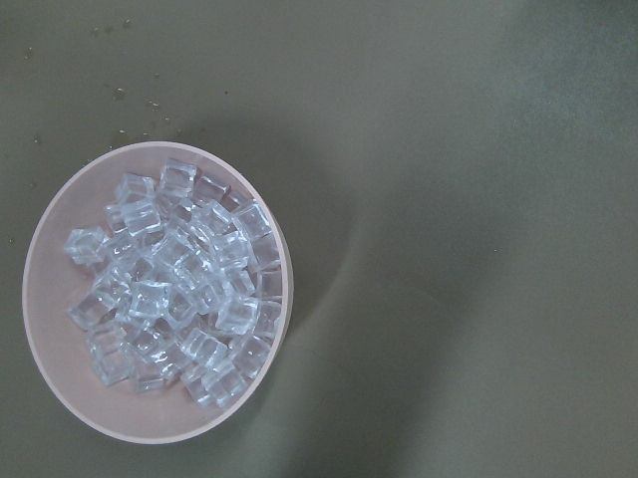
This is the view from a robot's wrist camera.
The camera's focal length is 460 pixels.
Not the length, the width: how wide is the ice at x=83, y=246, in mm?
The ice at x=83, y=246 is approximately 27 millimeters in width.
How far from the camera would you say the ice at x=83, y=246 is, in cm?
The distance from the camera to the ice at x=83, y=246 is 34.7 centimeters.
